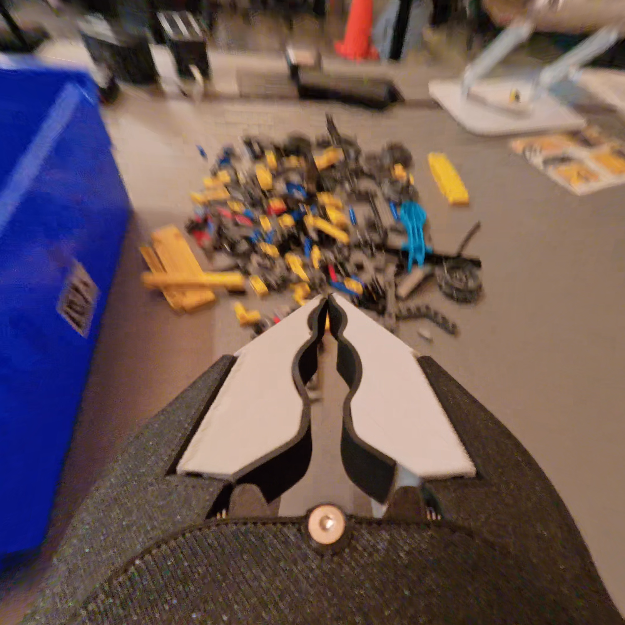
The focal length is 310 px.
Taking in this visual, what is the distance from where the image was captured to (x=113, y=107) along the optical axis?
414 mm

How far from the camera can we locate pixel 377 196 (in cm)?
34.0

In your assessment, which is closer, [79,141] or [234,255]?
[79,141]

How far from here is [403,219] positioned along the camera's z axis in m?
0.309

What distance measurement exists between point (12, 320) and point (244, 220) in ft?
0.622

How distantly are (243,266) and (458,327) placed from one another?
0.599 ft

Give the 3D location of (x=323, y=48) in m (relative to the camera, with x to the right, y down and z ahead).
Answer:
(0.107, -2.287, 2.825)

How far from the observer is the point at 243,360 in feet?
0.310

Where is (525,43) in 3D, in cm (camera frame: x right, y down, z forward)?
(234.3, -293.4, 340.2)

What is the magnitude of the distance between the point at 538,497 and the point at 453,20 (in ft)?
16.908

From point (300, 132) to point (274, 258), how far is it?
232 mm

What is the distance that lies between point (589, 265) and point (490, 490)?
0.347 meters

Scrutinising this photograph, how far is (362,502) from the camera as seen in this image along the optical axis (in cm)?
16.8

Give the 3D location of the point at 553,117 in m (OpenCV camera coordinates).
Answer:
(0.386, -0.310, 0.488)

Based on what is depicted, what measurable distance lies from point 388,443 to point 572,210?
0.427 meters

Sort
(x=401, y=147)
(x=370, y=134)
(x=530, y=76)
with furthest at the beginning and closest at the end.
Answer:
(x=530, y=76)
(x=370, y=134)
(x=401, y=147)

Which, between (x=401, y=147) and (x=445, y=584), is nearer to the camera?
(x=445, y=584)

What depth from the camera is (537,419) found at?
199 millimetres

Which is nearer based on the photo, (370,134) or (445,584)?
(445,584)

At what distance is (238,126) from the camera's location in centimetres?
40.9

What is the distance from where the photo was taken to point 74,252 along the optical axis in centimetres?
19.8

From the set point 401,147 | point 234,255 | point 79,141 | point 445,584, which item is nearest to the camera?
point 445,584

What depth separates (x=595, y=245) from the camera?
312 mm
